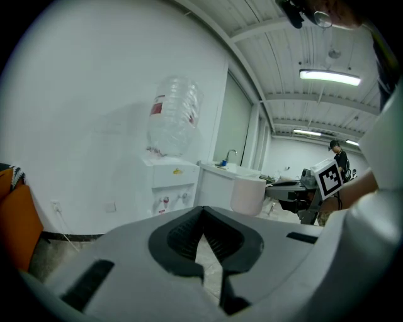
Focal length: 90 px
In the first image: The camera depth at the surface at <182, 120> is 451 mm.
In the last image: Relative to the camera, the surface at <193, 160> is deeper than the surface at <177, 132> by 568 mm.
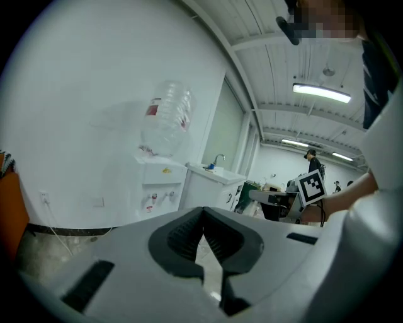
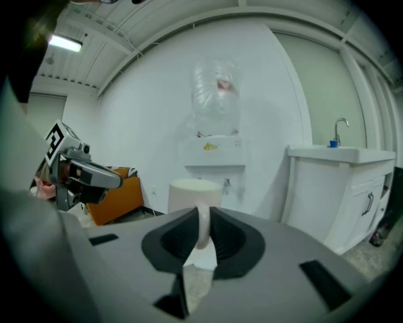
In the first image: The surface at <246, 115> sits 2193 mm from the camera.
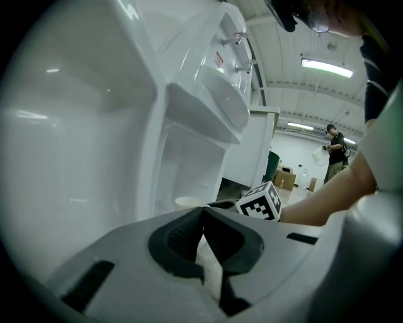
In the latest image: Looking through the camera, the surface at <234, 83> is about 122 mm away.
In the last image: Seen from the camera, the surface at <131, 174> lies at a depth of 78 mm.
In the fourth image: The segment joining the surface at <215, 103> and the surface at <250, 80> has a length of 345 mm.
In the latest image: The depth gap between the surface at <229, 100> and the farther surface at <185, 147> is 220 mm.
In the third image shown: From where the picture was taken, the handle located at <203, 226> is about 100 mm away.
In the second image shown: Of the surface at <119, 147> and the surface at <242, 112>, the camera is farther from the surface at <242, 112>.
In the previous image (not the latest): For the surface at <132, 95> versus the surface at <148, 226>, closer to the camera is the surface at <148, 226>.
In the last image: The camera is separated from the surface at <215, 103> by 135 mm.
